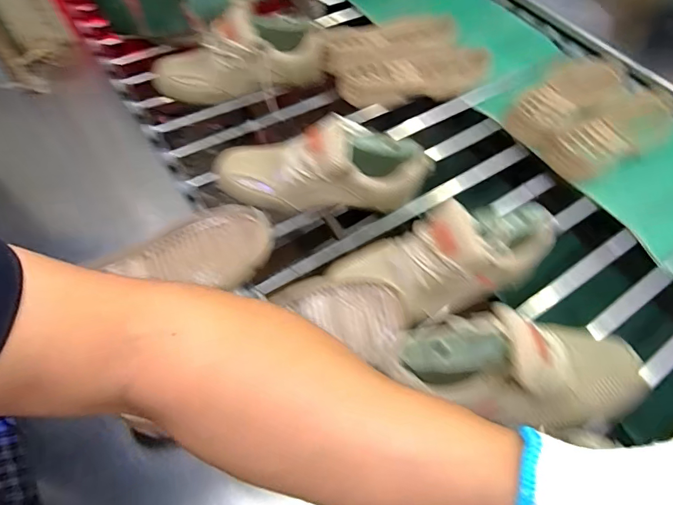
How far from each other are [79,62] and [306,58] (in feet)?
1.294

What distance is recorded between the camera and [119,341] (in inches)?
8.04

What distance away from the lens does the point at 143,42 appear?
75.1cm

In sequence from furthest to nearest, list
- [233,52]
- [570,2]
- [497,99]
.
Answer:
[570,2] > [497,99] > [233,52]

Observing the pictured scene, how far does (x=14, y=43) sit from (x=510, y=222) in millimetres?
763

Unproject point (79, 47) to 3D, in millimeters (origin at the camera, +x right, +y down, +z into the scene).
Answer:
(-436, -351, 719)

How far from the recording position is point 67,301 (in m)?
0.203

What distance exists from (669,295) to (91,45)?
1026 millimetres

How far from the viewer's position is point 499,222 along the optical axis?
0.422 m

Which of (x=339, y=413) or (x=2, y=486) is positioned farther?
(x=2, y=486)

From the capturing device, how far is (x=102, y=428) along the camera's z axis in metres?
0.580

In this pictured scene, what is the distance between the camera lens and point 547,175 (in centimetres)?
60.8

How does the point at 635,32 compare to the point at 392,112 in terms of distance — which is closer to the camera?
the point at 392,112

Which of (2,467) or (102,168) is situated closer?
(2,467)

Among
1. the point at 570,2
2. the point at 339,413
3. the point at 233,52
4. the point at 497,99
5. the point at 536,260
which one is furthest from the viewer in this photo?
the point at 570,2

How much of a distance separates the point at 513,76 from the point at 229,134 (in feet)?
1.775

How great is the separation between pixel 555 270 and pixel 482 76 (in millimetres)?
392

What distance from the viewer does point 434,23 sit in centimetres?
77.4

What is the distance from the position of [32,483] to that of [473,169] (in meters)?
0.697

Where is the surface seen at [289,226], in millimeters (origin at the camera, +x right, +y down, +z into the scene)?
(-65, -36, 569)

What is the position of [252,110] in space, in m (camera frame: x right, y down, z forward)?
(-0.145, -0.248, 0.711)

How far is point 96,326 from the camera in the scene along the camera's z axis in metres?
0.202

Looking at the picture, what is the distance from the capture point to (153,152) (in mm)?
624
